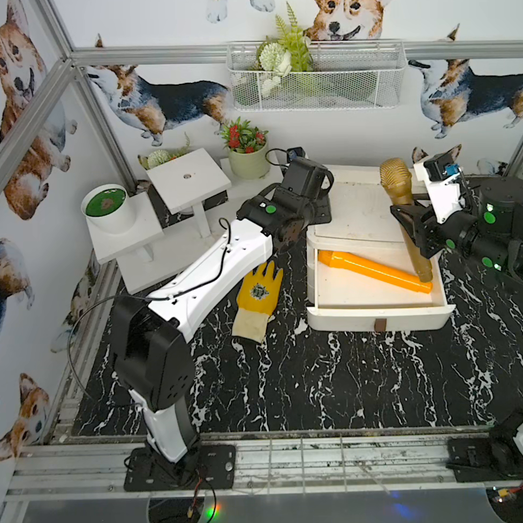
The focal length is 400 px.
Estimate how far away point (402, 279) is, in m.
0.793
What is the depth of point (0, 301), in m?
0.722
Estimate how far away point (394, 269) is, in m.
0.823
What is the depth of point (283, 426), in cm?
79.8
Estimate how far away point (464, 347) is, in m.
0.905
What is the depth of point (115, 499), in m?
0.731
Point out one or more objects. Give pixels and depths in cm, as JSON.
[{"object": "white cup green inside", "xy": [110, 206], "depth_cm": 87.1}, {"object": "small white flower plant", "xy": [156, 157], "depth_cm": 107.3}, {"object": "white stepped display shelf", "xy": [189, 180], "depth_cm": 93.0}, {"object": "green fern plant", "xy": [290, 50], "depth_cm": 82.8}]
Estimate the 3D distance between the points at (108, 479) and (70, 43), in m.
0.926
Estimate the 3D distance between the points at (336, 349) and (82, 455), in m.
0.545
